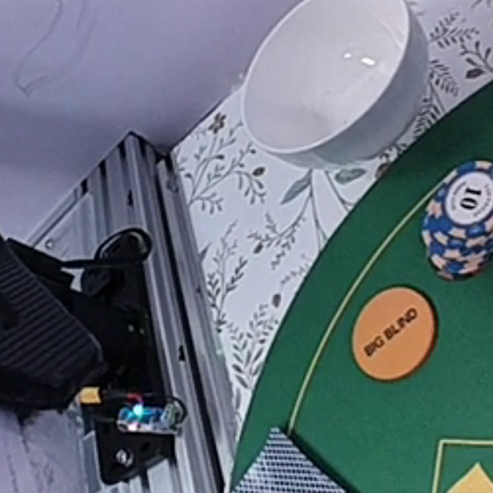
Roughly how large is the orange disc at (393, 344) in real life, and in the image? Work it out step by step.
Real size: about 4.9 cm
Opposite edges: (393, 287), (393, 380)
Apparent size = 380 - 287 = 93 px
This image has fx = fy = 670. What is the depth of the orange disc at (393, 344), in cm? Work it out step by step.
Distance from the camera = focal length * real size / apparent size = 670 * 4.9 / 93 = 35.3 cm
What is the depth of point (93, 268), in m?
0.530
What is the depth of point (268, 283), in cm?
42.3
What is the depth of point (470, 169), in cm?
31.2
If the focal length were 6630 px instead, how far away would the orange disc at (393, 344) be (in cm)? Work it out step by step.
Distance from the camera = focal length * real size / apparent size = 6630 * 4.9 / 93 = 349.3 cm
